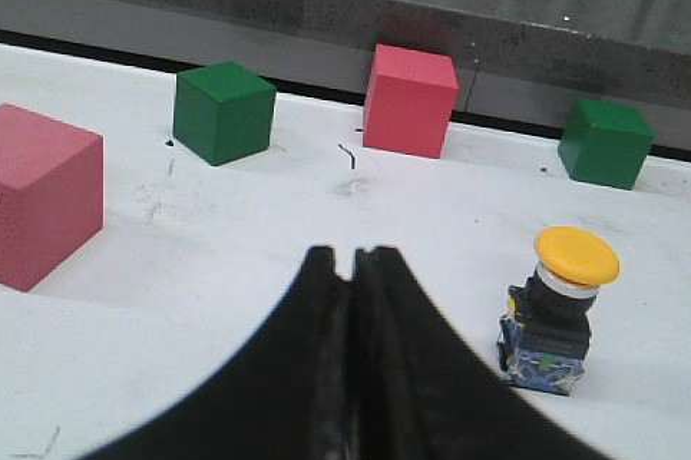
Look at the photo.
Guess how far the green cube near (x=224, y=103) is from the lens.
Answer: ~441 mm.
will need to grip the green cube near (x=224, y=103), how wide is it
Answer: ~63 mm.
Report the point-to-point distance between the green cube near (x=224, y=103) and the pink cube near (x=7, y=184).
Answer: ~154 mm.
